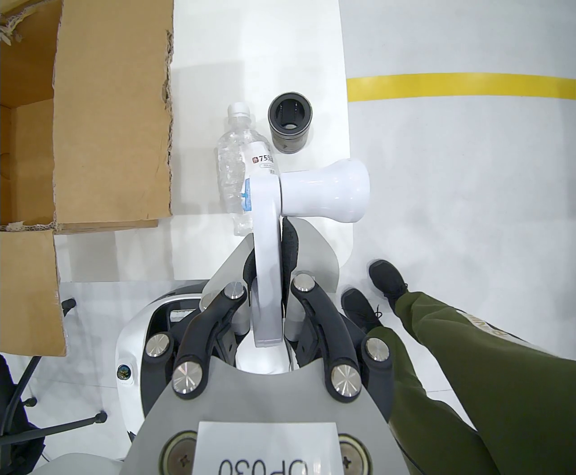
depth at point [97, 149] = 173 mm.
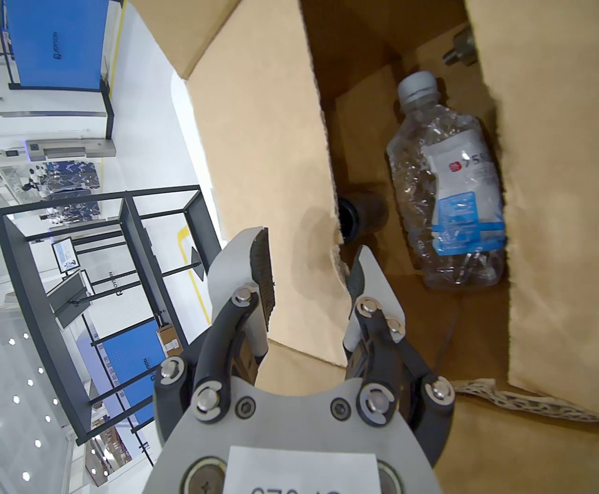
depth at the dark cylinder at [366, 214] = 210 mm.
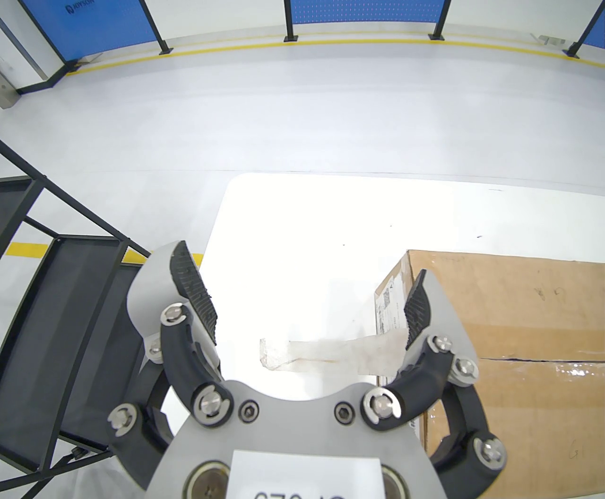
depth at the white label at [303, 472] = 48 mm.
